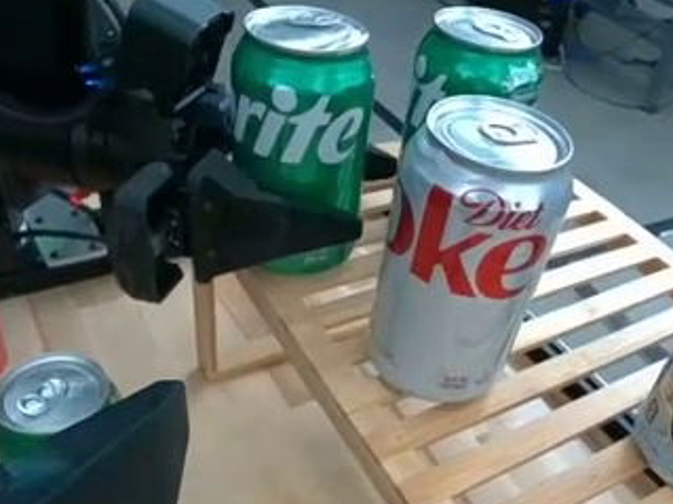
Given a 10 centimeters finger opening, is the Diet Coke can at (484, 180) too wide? no
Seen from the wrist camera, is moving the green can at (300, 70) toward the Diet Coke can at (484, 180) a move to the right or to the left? right
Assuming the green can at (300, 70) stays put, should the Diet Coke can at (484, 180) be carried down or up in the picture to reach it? up
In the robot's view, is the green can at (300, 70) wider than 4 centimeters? yes
